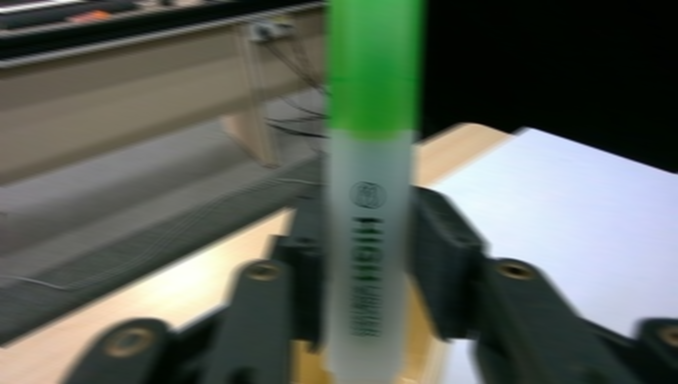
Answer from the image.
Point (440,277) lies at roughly 7.8 centimeters from the camera.
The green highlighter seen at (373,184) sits 8.6 centimeters from the camera.
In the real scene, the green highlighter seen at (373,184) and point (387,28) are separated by 3.6 centimeters, point to point.
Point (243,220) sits 147.4 centimeters from the camera.
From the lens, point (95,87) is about 118.7 centimeters away.
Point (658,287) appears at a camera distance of 28.0 centimeters.
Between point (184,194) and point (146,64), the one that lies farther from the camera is point (184,194).
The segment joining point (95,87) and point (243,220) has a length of 71.0 centimeters.
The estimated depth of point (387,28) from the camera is 7.7 centimeters.
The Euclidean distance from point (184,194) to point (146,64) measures 62.9 centimeters.
